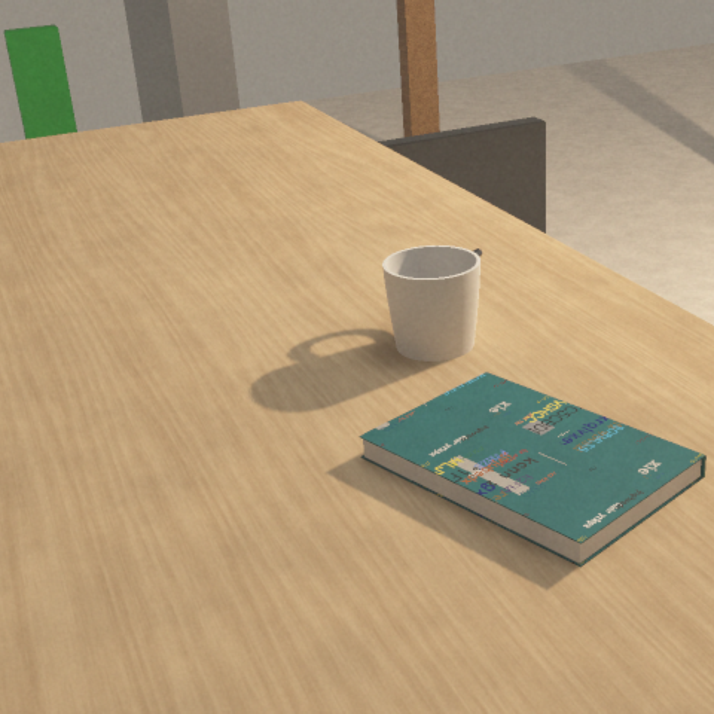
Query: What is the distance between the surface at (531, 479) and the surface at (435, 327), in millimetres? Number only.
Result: 218
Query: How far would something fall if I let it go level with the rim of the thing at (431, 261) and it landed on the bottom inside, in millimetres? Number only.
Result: 66
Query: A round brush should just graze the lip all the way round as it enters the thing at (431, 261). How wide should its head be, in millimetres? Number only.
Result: 73
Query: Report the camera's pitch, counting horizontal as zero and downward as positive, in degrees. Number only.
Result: 25
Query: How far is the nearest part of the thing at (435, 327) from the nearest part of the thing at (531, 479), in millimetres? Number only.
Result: 63
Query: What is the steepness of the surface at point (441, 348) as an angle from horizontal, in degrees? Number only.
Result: 83
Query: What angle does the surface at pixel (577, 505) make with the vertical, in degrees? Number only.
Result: 90
